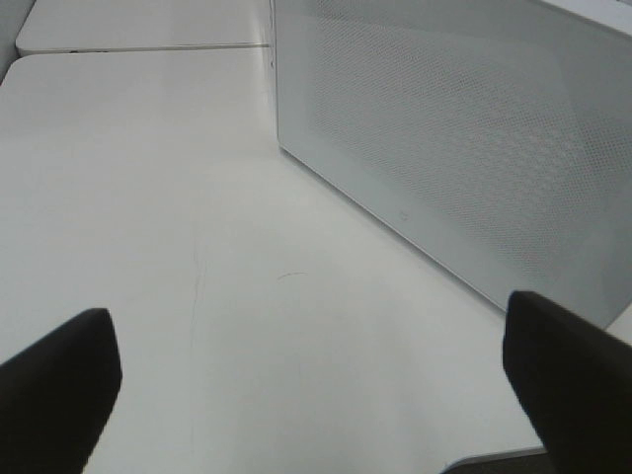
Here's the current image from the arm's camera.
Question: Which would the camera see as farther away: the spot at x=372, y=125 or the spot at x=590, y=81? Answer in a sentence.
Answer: Depth comparison of the spot at x=372, y=125 and the spot at x=590, y=81: the farther is the spot at x=372, y=125.

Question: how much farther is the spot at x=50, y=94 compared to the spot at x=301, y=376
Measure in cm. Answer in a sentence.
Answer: Along the depth axis, the spot at x=50, y=94 lies beyond the spot at x=301, y=376 by 23.4 centimetres.

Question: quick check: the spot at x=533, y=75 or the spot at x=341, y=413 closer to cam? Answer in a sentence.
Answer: For the spot at x=533, y=75 versus the spot at x=341, y=413, closer to the camera is the spot at x=533, y=75.

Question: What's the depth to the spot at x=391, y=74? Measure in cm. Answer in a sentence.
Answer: The camera is separated from the spot at x=391, y=74 by 37.3 centimetres.

